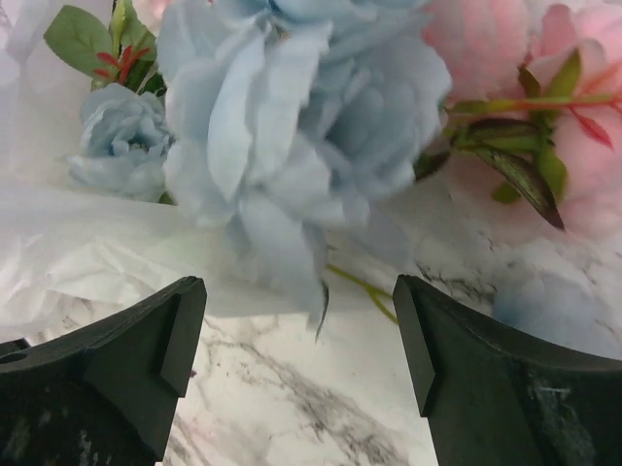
Query: Shifting the pink artificial rose at column 512, row 223 which way, right or left in the camera view, would widen the horizontal gap between it and the pale blue rose at column 126, row 112?
Result: right
Query: If I tell you to grab whichever is farther right in the image, which do you take, the pale blue rose at column 126, row 112 or the pink artificial rose at column 512, row 223?
Result: the pink artificial rose
